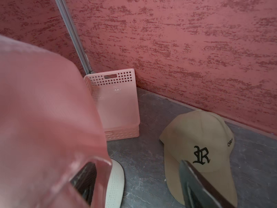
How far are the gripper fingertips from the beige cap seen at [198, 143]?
26.1 cm
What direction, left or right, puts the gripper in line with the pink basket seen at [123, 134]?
left
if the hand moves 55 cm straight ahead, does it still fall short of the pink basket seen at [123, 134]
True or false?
false
